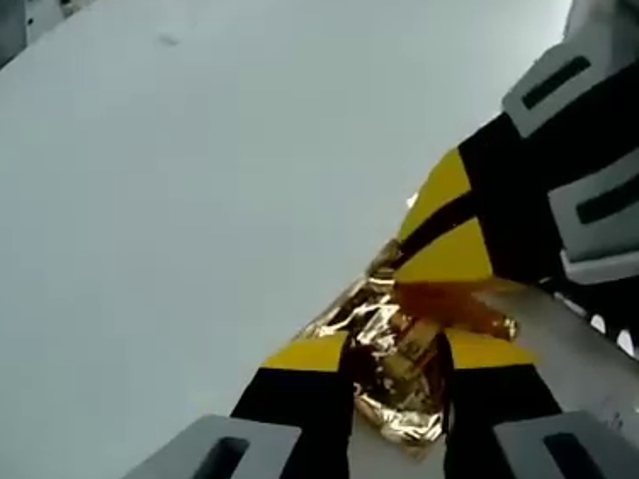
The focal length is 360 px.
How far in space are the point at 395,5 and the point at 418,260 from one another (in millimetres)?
276

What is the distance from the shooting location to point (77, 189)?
0.209m

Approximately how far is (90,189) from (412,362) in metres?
0.218

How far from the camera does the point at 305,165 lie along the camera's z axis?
18.4 centimetres

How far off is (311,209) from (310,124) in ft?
0.200

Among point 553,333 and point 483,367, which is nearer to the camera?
point 483,367

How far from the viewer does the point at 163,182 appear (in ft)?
0.642

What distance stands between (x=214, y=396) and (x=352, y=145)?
0.458 ft

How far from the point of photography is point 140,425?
0.125m

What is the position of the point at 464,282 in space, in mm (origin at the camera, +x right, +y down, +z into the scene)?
(44, 14, 104)

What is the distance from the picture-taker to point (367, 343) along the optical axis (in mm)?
129

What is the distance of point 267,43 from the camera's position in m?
0.267

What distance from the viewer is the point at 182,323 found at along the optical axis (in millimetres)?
147

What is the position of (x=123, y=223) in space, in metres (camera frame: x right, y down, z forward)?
(-0.113, -0.005, 0.185)

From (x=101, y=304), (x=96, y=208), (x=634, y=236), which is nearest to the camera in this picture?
(x=634, y=236)

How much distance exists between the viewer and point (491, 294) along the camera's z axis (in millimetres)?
130

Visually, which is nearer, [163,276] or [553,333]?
[553,333]

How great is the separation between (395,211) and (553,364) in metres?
0.095

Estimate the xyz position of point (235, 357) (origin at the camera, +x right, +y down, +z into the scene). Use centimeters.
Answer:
(-3.5, 4.7, 13.6)

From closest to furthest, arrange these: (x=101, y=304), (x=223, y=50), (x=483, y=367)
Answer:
(x=483, y=367), (x=101, y=304), (x=223, y=50)

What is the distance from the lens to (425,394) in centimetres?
11.6

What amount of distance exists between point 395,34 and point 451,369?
255 millimetres

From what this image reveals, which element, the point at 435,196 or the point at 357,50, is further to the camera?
the point at 357,50
